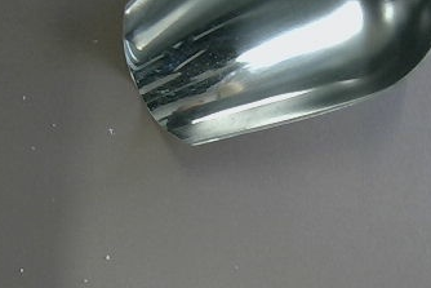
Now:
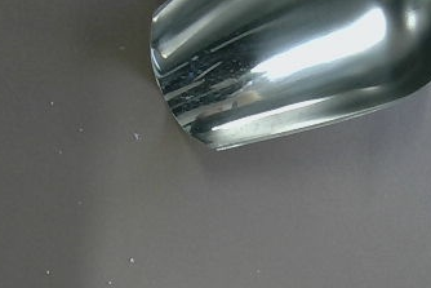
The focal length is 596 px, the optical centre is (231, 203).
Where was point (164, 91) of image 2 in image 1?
[139, 84]
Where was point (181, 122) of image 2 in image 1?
[156, 116]
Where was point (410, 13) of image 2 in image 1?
[388, 5]
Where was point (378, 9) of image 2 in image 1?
[355, 1]
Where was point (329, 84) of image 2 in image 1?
[308, 77]
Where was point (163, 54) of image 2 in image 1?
[137, 46]
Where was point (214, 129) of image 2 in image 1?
[193, 123]
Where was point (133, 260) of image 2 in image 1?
[109, 257]
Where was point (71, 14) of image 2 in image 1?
[43, 6]
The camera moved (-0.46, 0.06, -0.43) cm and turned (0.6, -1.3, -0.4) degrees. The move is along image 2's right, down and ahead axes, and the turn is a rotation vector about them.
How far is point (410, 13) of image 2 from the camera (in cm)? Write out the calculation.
In image 1: (388, 5)
Lens distortion: small
Without the rotation = (388, 5) rotated by (-0.6, 1.3, 0.4) degrees = (403, 12)
Disparity in x = 403 − 410 = -7 px, too small to triangulate
Depth ≈ 27.2 cm
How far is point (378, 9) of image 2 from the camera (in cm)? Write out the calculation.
In image 1: (355, 1)
Lens distortion: small
Without the rotation = (355, 1) rotated by (-0.6, 1.3, 0.4) degrees = (370, 8)
Disparity in x = 370 − 378 = -8 px, too small to triangulate
Depth ≈ 27.3 cm
